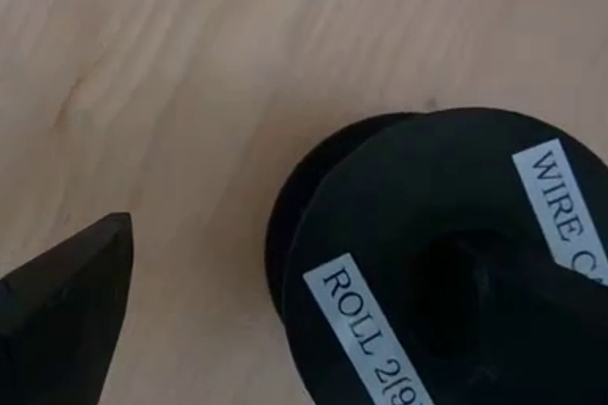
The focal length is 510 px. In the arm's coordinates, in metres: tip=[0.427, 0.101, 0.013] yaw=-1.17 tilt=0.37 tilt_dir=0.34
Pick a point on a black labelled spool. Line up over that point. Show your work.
Black labelled spool: at (385, 214)
Where the gripper would land: (277, 235)
Offset right in the picture ≈ 0.017 m
Offset up in the picture ≈ 0.007 m
Picture right, in the arm's axes = (cos(yaw), sin(yaw)) = (cos(-1.17), sin(-1.17)) = (0.390, -0.921)
Picture up, in the arm's axes = (-sin(yaw), cos(yaw)) = (0.921, 0.390)
Move = offset right × picture right + offset up × picture up = 0.017 × (0.390, -0.921) + 0.007 × (0.921, 0.390) = (0.013, -0.013) m
Target = tip + move = (0.427, 0.101) + (0.013, -0.013) = (0.440, 0.088) m
Length of the move = √(0.013² + (-0.013)²) = 0.018 m
Lined up to begin with (within 0.02 m)? 0.018 < 0.02, so yes
